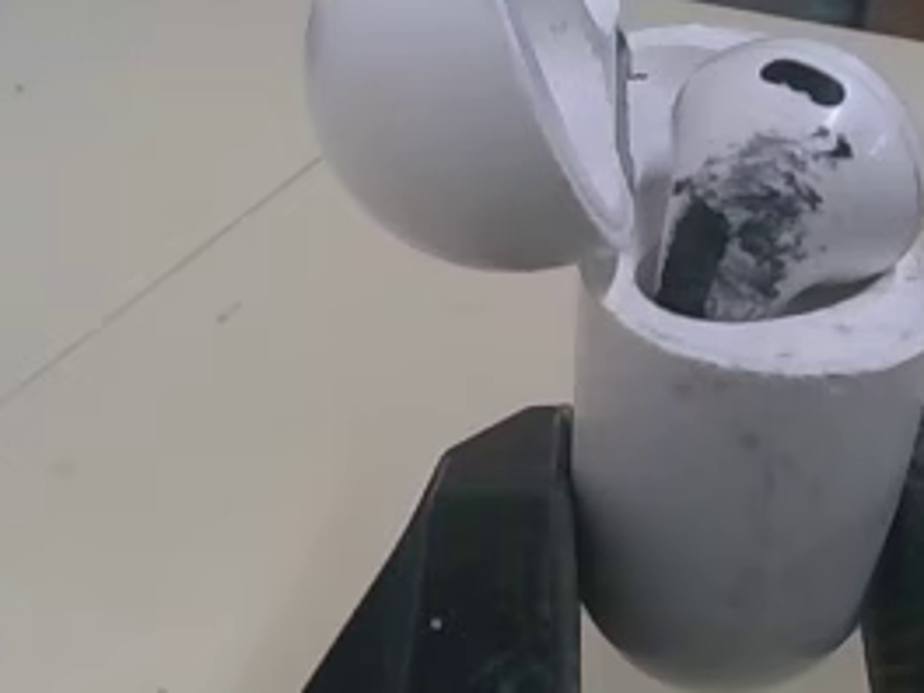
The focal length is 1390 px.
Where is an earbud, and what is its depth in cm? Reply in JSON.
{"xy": [803, 180], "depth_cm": 7.0}
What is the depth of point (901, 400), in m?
0.07
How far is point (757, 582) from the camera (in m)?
0.08
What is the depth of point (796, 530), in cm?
7.4
